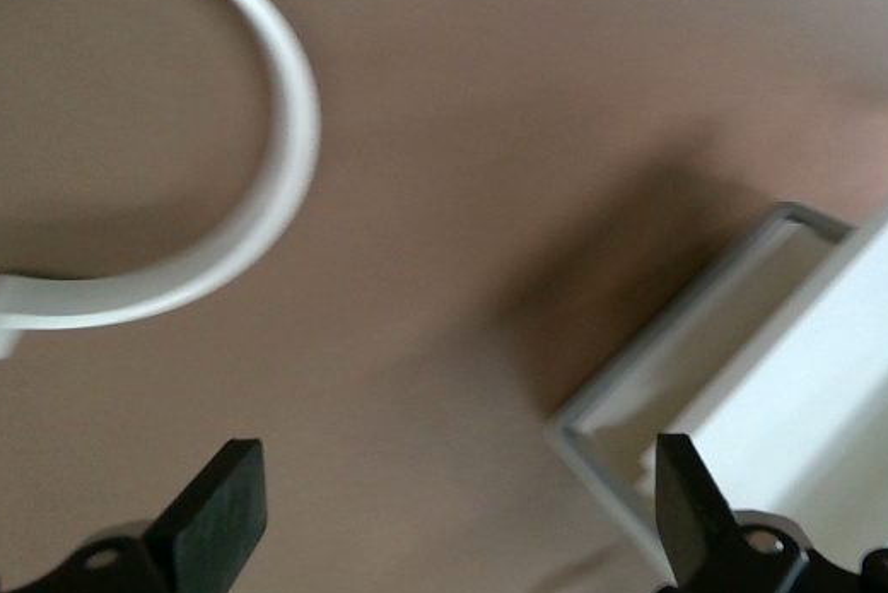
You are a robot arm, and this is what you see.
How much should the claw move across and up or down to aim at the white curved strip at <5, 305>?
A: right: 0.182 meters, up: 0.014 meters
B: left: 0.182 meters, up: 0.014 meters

B

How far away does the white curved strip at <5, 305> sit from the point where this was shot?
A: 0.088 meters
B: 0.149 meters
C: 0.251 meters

C

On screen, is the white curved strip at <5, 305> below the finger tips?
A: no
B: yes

A

